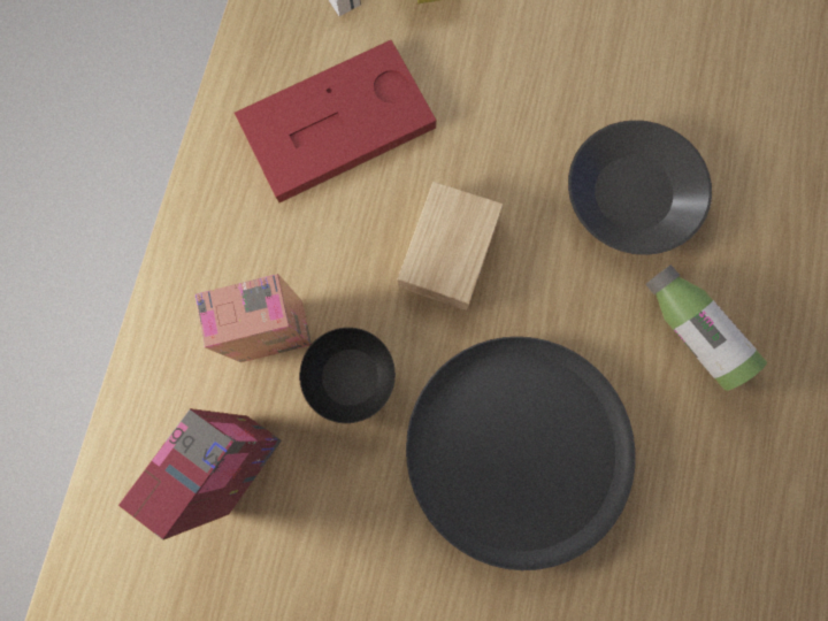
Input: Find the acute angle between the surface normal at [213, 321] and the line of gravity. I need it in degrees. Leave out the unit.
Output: 0
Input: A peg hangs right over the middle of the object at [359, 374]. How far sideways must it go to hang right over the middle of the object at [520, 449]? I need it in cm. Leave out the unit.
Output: 17.4
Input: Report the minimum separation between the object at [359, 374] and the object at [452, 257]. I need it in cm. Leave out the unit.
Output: 5.6
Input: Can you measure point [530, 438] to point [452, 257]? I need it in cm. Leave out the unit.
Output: 18.8
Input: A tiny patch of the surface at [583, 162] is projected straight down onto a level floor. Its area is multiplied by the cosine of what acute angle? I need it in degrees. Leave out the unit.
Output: 33
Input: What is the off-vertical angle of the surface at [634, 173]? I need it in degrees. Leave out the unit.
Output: 90
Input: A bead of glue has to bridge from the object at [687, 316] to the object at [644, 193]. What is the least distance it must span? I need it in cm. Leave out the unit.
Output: 1.4
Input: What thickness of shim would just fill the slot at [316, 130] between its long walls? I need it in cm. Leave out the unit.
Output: 1.7
